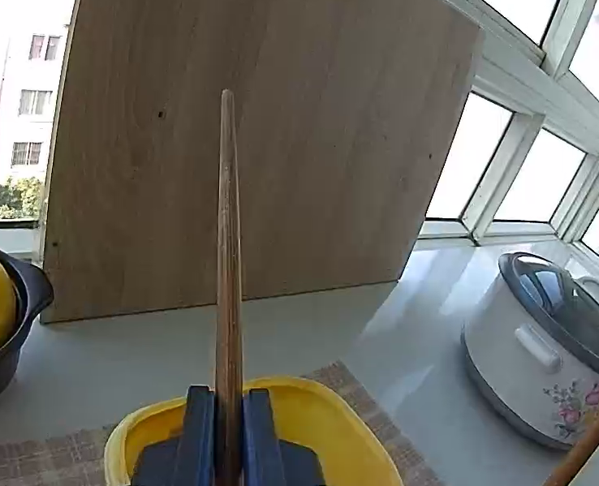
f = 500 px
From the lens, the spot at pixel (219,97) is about 43.4 centimetres away.
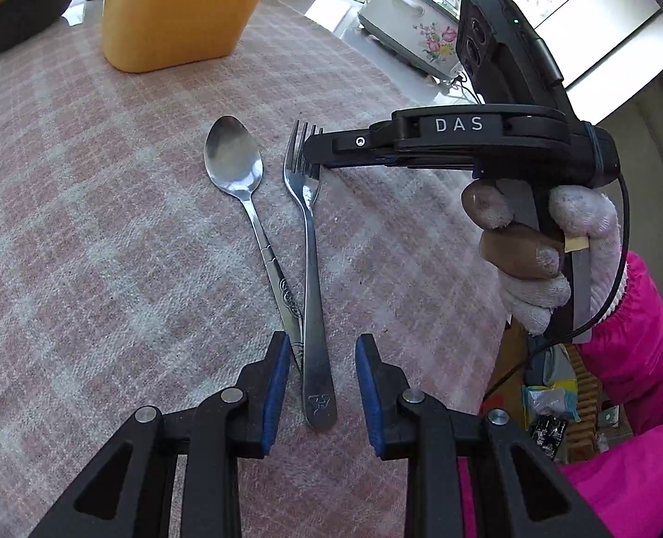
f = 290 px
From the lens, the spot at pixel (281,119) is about 19.0 centimetres away.
